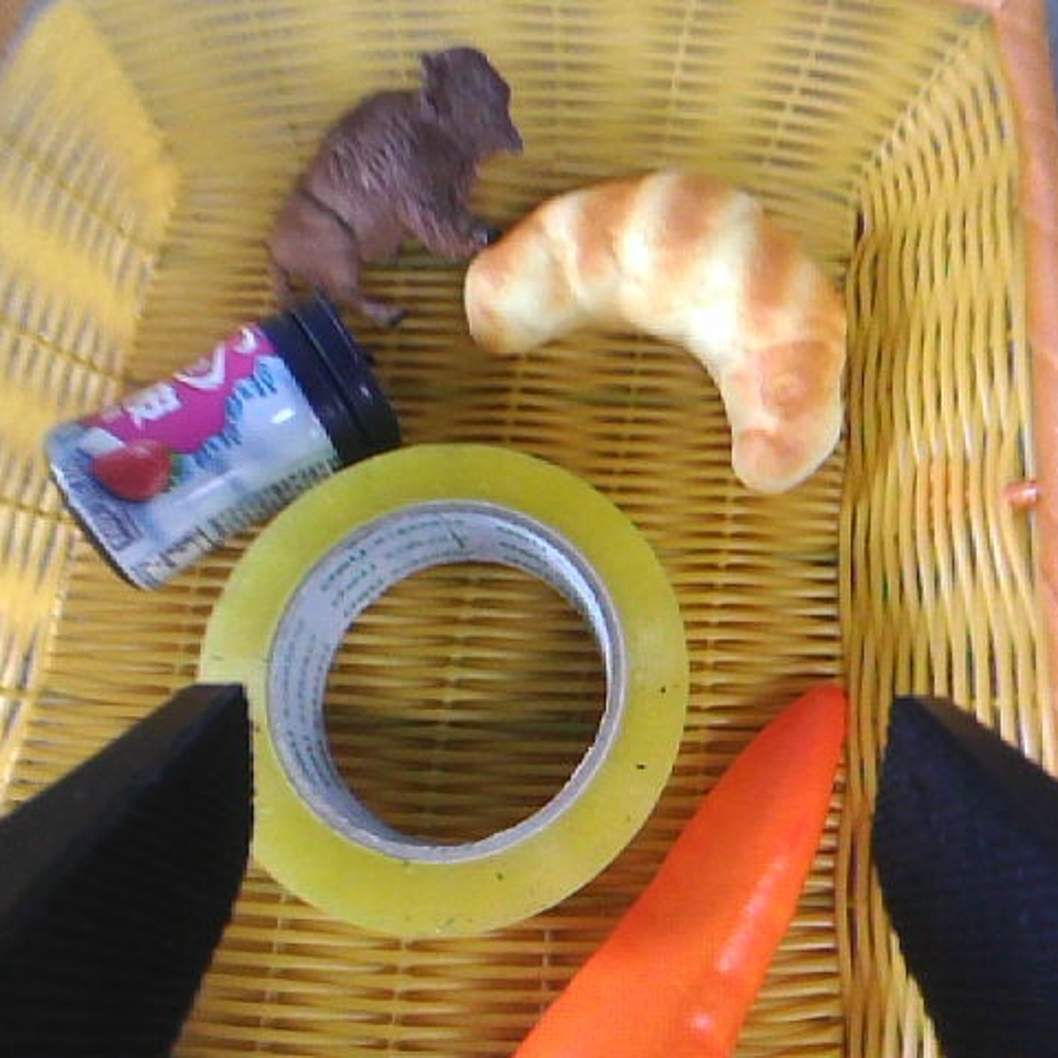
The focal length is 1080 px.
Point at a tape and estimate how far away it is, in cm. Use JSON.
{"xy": [413, 508], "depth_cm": 26.3}
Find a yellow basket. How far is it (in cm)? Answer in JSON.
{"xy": [104, 153], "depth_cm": 32.1}
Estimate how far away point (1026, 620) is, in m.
0.246
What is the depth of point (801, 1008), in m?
0.271
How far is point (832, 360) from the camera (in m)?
0.297
